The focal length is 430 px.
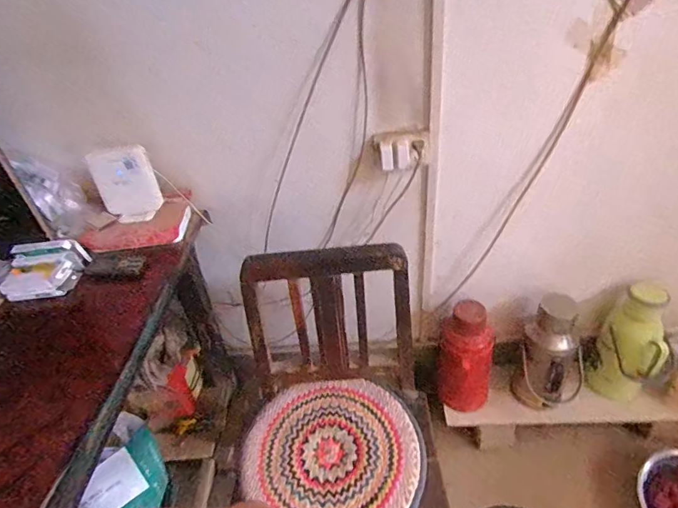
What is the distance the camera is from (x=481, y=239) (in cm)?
118.4

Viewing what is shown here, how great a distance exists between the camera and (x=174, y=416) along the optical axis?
134.9 cm

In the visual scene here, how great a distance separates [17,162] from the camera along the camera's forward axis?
0.886 m

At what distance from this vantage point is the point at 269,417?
101.8 cm

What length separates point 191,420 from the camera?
1381mm

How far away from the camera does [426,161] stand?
1029 millimetres

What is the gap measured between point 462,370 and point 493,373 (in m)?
0.119

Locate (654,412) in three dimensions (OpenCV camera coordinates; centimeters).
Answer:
(93.5, 46.9, 131.0)

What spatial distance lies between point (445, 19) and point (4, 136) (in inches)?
34.30

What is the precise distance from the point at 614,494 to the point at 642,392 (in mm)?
307

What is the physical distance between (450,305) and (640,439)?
2.287 ft

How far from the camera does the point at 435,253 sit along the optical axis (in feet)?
3.968

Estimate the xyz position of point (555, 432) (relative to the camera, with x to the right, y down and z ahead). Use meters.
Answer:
(0.679, 0.560, 1.388)

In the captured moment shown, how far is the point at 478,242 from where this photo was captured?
119.0 cm

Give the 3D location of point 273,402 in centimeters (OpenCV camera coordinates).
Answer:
(-15.6, 35.3, 104.6)

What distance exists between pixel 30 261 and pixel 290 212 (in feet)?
1.894

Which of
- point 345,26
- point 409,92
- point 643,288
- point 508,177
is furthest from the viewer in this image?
point 643,288

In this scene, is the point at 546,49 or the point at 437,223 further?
the point at 437,223

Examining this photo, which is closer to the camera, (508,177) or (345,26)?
(345,26)

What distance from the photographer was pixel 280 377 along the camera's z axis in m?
1.046

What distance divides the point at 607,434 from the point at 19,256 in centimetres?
165.3

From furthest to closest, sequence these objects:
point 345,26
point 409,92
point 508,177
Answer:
point 508,177
point 409,92
point 345,26

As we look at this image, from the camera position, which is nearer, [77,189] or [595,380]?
[77,189]
